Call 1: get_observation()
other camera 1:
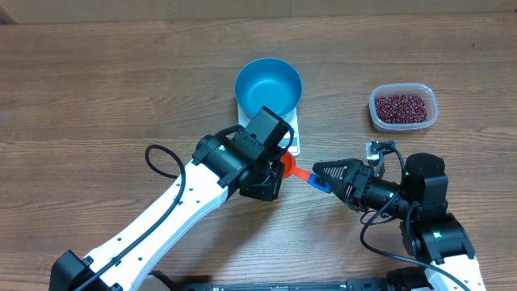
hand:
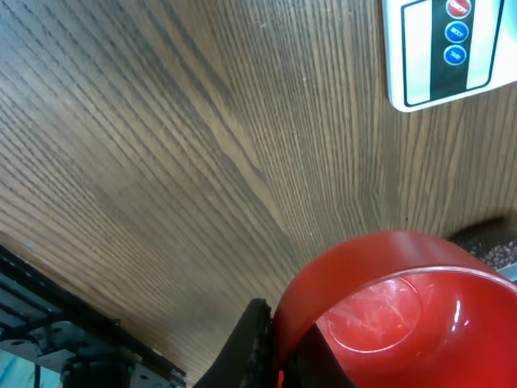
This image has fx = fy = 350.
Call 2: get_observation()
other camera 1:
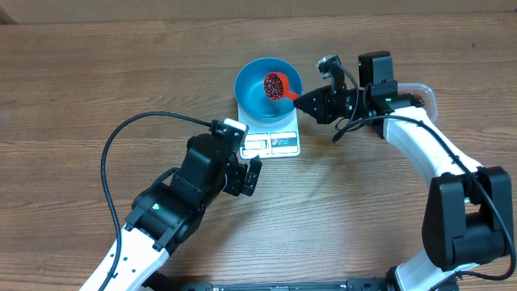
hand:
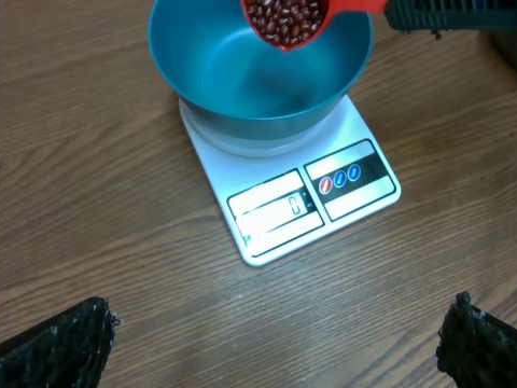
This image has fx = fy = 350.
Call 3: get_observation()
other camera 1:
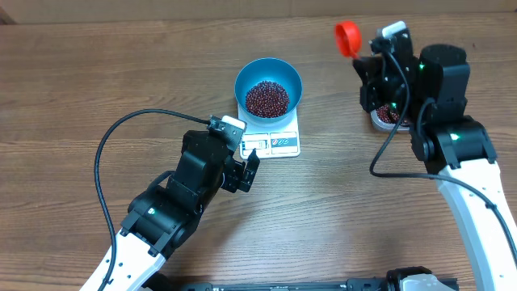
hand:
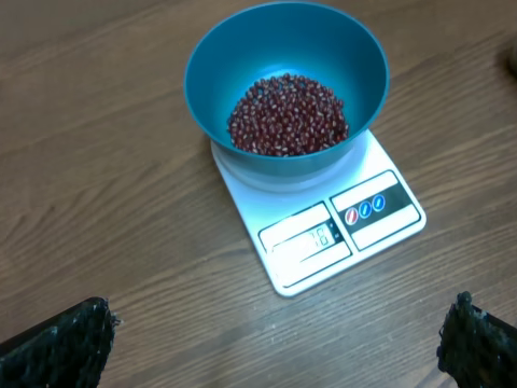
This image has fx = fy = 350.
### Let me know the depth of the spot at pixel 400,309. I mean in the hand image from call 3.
290 mm

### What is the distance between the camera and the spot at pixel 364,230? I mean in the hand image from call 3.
307 mm

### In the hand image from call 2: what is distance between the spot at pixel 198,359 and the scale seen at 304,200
152 mm

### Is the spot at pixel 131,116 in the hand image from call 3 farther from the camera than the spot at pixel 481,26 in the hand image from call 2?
yes

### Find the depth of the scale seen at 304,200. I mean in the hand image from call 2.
298 mm

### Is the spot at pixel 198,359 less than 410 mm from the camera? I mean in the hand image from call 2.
yes

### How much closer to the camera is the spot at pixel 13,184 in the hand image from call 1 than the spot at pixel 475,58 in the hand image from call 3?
157 mm

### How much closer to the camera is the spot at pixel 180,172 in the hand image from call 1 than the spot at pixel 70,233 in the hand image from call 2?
60 mm

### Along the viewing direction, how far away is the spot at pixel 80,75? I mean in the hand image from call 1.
198 mm

